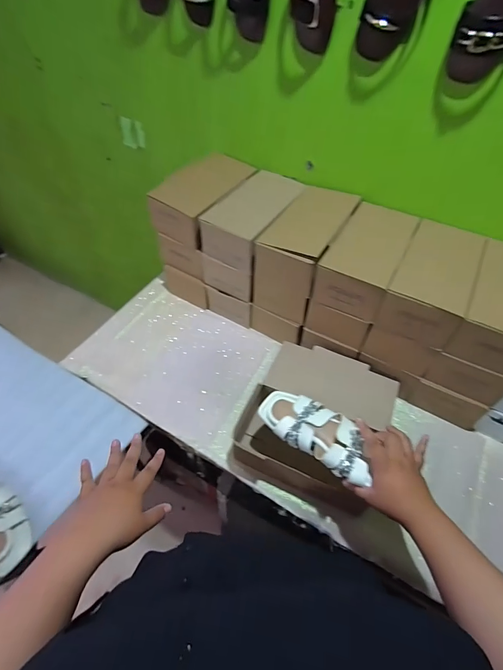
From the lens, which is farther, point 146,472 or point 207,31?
point 207,31

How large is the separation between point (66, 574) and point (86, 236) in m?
2.11

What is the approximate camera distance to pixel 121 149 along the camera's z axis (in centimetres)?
185.6

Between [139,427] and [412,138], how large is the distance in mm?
847

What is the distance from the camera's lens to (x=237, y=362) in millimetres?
918

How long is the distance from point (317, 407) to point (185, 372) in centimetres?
38.3

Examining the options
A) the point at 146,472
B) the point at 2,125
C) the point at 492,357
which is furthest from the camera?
the point at 2,125

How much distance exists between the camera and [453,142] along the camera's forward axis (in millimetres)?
691

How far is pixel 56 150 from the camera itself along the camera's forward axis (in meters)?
1.78

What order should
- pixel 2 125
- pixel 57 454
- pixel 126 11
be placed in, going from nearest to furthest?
pixel 57 454 < pixel 126 11 < pixel 2 125

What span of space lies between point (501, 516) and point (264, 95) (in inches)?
41.26

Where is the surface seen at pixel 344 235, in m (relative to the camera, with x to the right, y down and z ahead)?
(0.202, -0.216, 0.766)

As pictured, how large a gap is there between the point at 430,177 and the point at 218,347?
62.9cm

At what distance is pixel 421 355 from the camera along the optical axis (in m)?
0.74

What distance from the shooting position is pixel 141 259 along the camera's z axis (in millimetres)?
2278

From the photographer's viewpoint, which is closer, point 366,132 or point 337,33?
point 337,33

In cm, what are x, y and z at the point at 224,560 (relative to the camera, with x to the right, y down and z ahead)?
(-3.0, 24.8, 38.7)

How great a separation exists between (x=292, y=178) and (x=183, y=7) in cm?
43.0

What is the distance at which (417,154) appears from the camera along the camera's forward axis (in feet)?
2.40

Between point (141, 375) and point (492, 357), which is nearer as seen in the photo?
point (492, 357)

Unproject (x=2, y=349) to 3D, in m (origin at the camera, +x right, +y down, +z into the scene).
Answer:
(-0.649, 0.039, 0.921)

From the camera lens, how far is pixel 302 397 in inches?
26.67

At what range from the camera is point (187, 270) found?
0.94 metres
